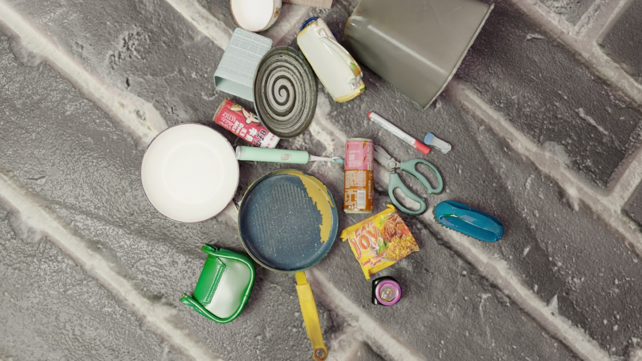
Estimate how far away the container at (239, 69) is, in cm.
103.7
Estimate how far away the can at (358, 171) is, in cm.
104.3
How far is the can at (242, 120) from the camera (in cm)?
103.9
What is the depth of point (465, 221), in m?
1.015
